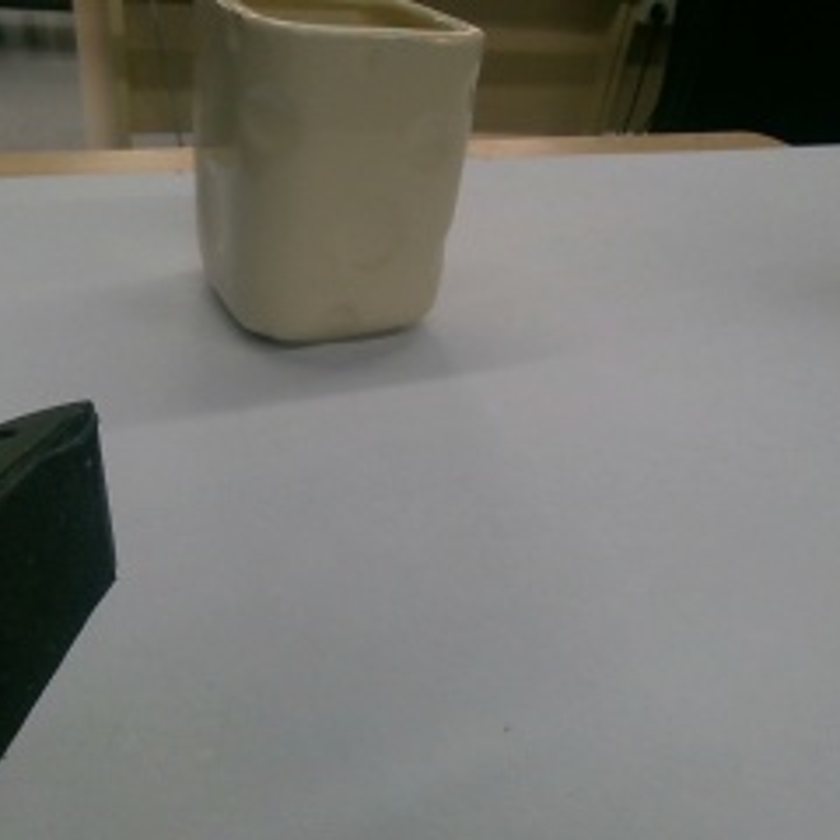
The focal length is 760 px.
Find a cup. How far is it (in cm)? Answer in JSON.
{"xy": [337, 78], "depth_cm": 22.1}
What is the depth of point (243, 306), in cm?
27.0
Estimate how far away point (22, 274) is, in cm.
30.2
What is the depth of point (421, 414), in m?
0.261
